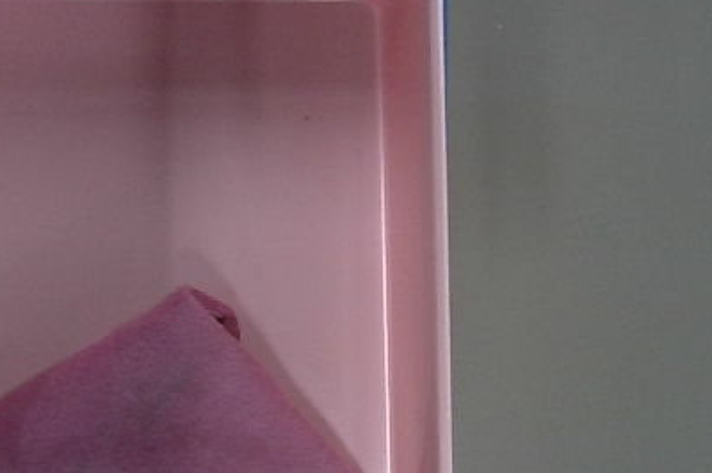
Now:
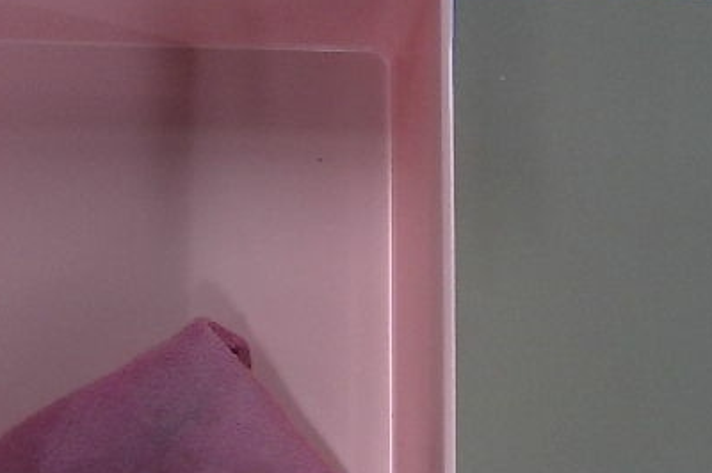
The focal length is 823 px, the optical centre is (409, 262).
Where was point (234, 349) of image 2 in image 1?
[219, 318]
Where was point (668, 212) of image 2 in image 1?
[676, 167]
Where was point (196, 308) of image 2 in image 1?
[181, 277]
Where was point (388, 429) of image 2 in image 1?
[385, 399]
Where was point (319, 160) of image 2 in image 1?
[306, 118]
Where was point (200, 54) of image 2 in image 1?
[177, 7]
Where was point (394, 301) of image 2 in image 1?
[388, 265]
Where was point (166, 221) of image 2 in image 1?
[146, 185]
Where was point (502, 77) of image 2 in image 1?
[499, 26]
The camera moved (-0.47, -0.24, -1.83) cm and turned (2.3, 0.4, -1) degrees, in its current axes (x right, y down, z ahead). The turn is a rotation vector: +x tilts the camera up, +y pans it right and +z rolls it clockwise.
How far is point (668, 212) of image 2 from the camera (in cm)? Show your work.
Match in image 1: (676, 167)
Lens distortion: small
Without the rotation = (676, 167) rotated by (-2.3, -0.4, 1) degrees = (670, 205)
Parallax in y = 205 - 212 = -7 px, too small to triangulate
Estimated depth ≈ 39.2 cm
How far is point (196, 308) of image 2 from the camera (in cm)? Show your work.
Match in image 1: (181, 277)
Lens distortion: small
Without the rotation = (181, 277) rotated by (-2.3, -0.4, 1) degrees = (174, 306)
Parallax in x = 174 - 196 = -22 px
Pixels from centre = 174 - 409 = -235 px
Depth = (focal length × move right - pixels from centre × move ahead) / parallax = (823 × (-0.47) - (-235) × (-1.83)) / (-22) = (-386.81 - 430.05) / (-22) = -816.86 / (-22) = 37.1 cm
